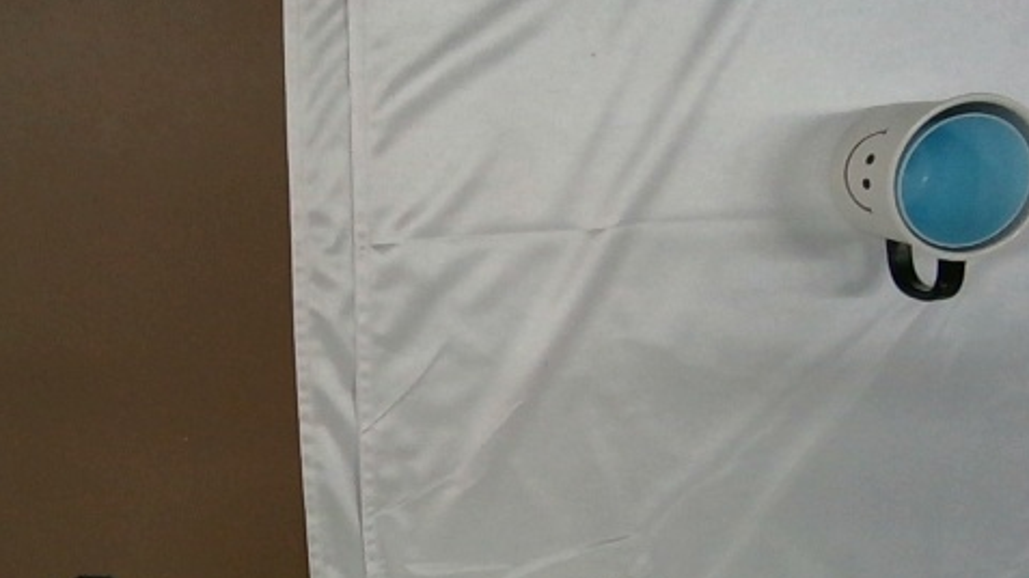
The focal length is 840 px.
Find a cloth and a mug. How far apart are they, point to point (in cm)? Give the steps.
Cloth: pixel (607, 352), depth ≈ 59.0 cm
Mug: pixel (941, 177), depth ≈ 50.1 cm
Gap in the image plane ≈ 21.4 cm
Depth gap = 59.0 − 50.1 = 8.9 cm
Total distance = √(gap in the image plane² + depth gap²) = √(21.4² + 8.9²) = 23.2 cm
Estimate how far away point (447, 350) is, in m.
0.59
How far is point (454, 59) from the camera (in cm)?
54.8
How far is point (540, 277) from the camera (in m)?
0.58
